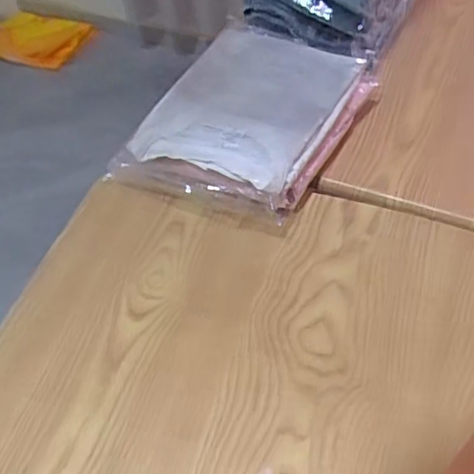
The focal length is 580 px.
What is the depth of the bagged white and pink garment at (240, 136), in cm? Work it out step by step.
Endpoints: (108, 176), (374, 82)
Real span ≈ 35.6 cm
Apparent span = √((374 − 108)² + (176 − 82)²) = 282 px
Depth = focal length × real span ÷ apparent span = 580 × 35.6 ÷ 282 = 73.2 cm
